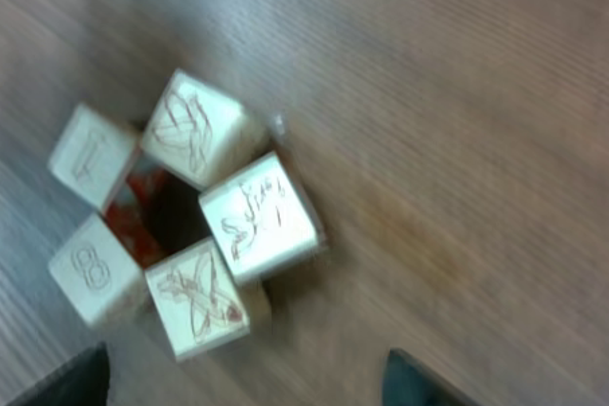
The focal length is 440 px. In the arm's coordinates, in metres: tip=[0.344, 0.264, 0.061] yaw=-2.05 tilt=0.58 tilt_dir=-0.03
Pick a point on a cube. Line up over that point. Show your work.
Cube: pixel (210, 311)
Going straight down, the gripper lands at: (298, 318)
Gap right in the picture: about -0.024 m
Gap up in the picture: about 0.005 m
Picture right, in the arm's axes = (cos(yaw), sin(yaw)) = (cos(-2.05), sin(-2.05)) = (-0.461, -0.887)
Picture up, in the arm's axes = (-sin(yaw), cos(yaw)) = (0.887, -0.461)
Move = gap right * picture right + gap up * picture up = -0.024 * (-0.461, -0.887) + 0.005 * (0.887, -0.461) = (0.015, 0.019) m
Target = tip + move = (0.344, 0.264) + (0.015, 0.019) = (0.359, 0.283) m
Length of the move = sqrt(0.015^2 + 0.019^2) = 0.024 m
Lined up already (within 0.02 m)? 0.024 >= 0.02, so no
